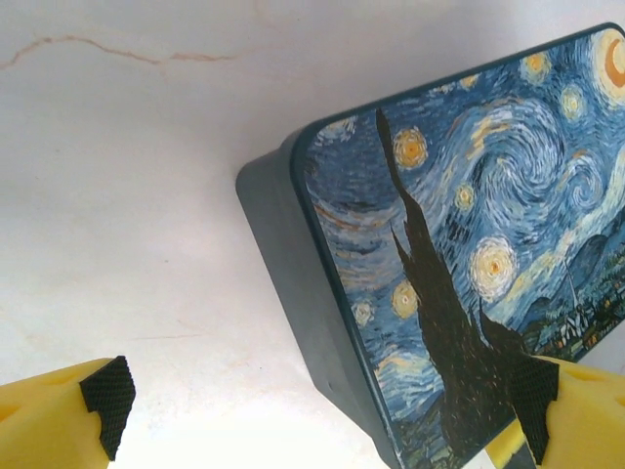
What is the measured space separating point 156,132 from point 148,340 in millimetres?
86

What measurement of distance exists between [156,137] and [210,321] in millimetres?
81

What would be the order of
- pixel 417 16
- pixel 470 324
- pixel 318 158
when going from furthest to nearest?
pixel 417 16
pixel 470 324
pixel 318 158

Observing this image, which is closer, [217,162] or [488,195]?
[488,195]

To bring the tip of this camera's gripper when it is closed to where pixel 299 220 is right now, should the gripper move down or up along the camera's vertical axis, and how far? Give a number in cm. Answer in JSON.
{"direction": "up", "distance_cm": 3.9}

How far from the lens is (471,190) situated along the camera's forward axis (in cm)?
13.1

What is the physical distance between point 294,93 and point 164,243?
0.091 m

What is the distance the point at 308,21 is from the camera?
7.20 inches

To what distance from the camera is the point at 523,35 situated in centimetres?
24.8

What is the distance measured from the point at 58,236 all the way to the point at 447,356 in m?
0.148

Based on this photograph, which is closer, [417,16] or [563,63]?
[563,63]

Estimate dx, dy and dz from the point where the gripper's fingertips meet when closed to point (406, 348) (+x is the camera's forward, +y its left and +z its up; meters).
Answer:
(0.029, -0.028, -0.002)

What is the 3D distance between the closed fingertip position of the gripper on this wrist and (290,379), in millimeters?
100

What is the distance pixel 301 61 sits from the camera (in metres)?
0.182

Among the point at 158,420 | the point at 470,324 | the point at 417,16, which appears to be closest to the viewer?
the point at 470,324

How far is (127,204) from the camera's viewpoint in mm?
153

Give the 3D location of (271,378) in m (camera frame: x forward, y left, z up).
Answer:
(0.182, 0.020, -0.069)

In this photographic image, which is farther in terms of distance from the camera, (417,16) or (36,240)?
(417,16)

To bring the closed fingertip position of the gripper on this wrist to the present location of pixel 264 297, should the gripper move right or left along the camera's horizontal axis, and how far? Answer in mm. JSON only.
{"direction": "left", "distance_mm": 24}

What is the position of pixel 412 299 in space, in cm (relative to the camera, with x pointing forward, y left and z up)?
(12.2, -3.2, -2.1)

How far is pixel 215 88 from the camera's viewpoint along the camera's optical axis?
165 mm

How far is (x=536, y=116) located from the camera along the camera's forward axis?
0.473 feet

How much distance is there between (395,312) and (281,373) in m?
0.088

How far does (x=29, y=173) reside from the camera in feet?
0.456

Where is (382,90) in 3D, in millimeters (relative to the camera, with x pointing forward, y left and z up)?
(202, -37, 76)

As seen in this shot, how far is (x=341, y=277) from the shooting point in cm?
11.1

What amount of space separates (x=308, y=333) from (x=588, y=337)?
0.399 feet
